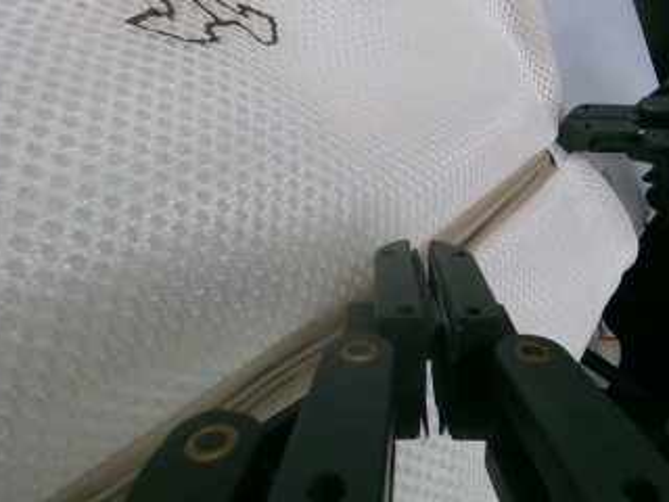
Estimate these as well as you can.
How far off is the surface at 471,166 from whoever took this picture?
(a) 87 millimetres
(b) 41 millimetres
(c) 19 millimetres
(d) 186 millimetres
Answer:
d
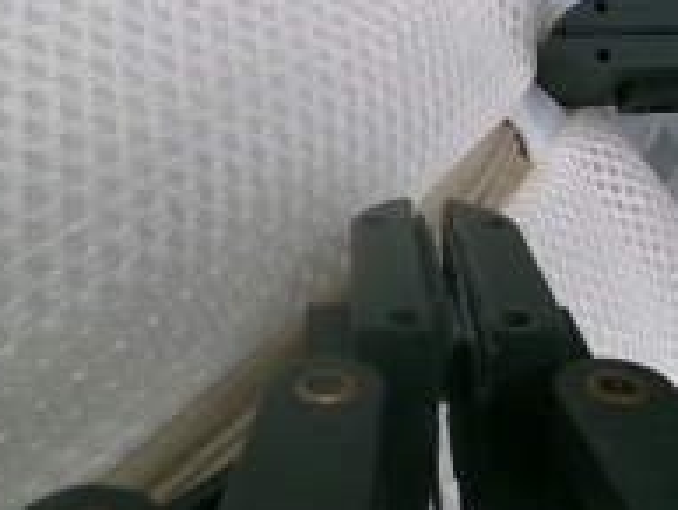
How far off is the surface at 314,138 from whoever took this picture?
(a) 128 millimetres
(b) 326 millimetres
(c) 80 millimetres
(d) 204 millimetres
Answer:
a
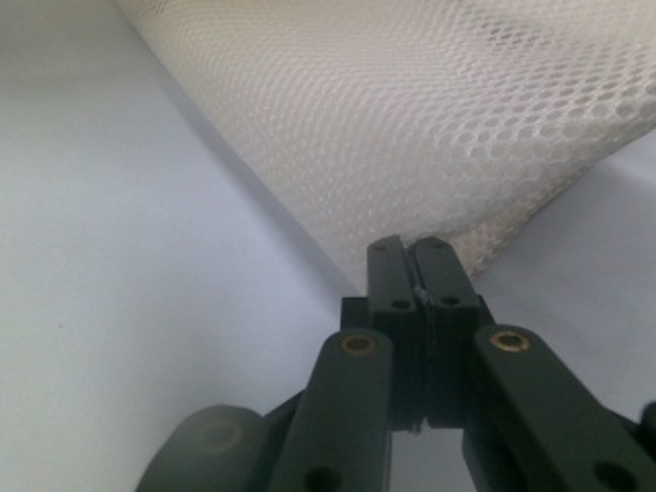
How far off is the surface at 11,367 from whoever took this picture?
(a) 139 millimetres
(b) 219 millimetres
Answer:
a
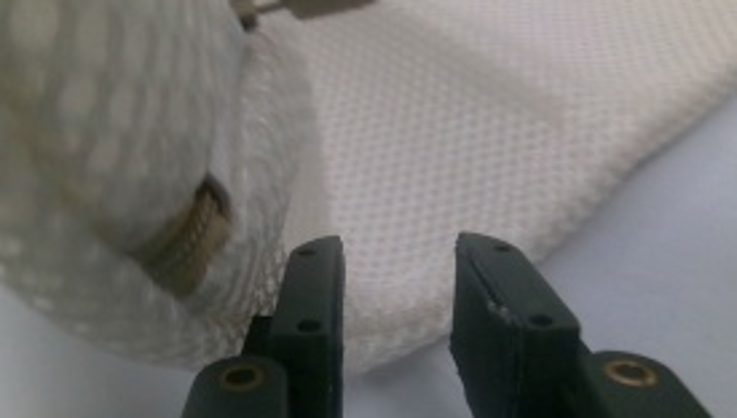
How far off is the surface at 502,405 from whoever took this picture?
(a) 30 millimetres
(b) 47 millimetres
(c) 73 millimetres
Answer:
c
